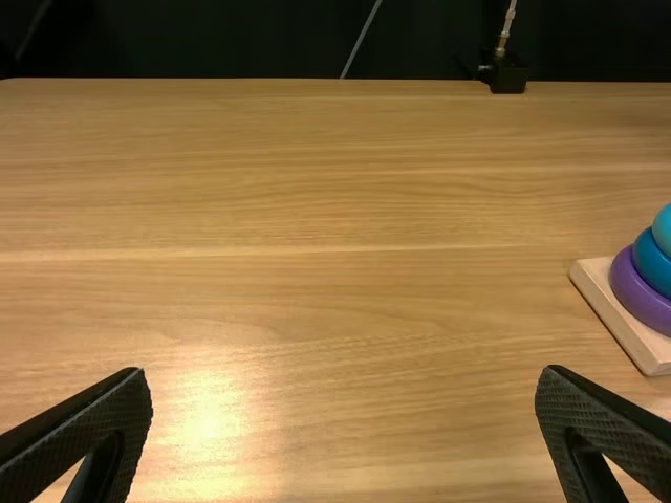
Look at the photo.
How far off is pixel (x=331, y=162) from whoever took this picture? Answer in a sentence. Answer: From the lens, pixel (x=331, y=162) is about 40.6 centimetres away.
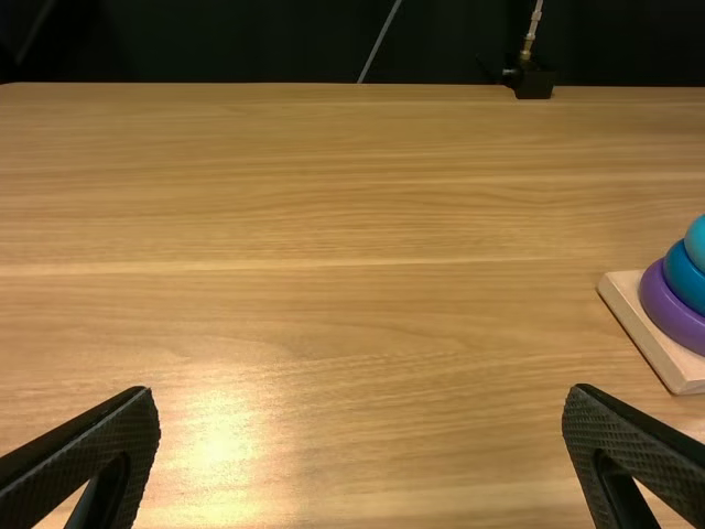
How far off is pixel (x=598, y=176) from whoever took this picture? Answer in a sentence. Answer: From the lens, pixel (x=598, y=176) is about 41.6 centimetres away.
